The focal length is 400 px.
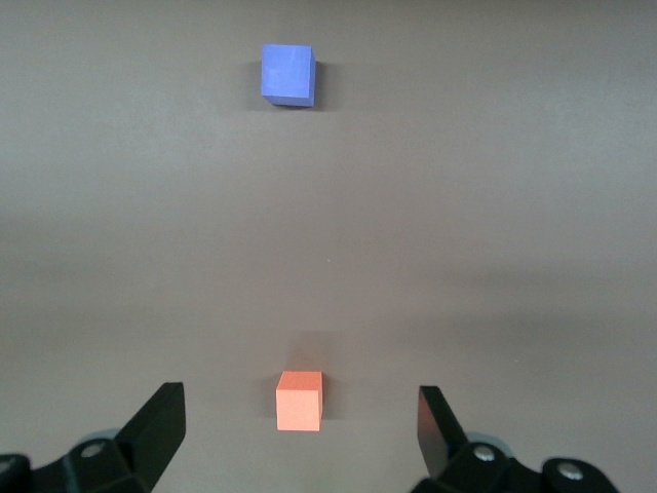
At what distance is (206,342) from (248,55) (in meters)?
0.423

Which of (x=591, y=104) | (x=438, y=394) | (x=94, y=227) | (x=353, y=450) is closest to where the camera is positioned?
(x=438, y=394)

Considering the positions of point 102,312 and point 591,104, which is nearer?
point 591,104

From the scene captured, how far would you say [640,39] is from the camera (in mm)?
512

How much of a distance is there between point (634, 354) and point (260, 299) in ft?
1.846

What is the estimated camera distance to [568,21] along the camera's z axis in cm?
51.2

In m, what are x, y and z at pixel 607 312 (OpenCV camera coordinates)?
(0.403, 0.094, 0.574)

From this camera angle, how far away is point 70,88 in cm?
55.8

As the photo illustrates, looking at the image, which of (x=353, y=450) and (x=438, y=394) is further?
(x=353, y=450)

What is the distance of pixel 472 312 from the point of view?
1.918 ft

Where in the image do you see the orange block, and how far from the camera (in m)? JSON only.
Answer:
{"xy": [300, 400], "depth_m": 0.562}

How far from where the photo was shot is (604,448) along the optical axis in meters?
0.610

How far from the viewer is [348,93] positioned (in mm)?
541

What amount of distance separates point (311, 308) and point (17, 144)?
492 millimetres

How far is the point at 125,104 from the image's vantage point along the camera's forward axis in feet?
1.830

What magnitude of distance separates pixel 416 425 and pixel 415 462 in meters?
0.066

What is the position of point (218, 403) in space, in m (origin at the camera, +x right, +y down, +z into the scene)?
(-0.180, 0.247, 0.631)

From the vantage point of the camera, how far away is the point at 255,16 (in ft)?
1.740
